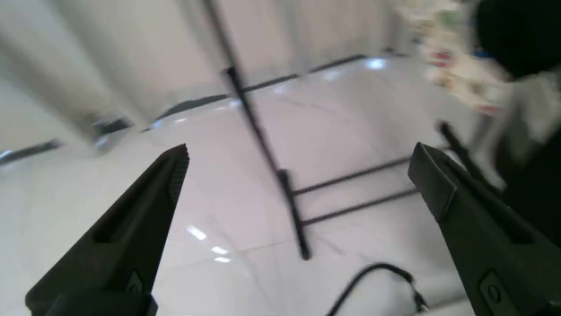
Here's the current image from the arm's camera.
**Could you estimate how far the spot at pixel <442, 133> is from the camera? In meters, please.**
1.248 meters or so.

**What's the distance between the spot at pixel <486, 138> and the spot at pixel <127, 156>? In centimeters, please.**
Best guess: 173.9 centimeters.

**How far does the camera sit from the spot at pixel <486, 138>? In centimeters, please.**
It's roughly 118.8 centimeters from the lens.

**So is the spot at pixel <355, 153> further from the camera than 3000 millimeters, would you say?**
no

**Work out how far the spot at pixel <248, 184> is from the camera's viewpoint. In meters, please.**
The camera is 1.337 meters from the spot at pixel <248, 184>.

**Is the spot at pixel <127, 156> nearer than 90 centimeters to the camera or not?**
no

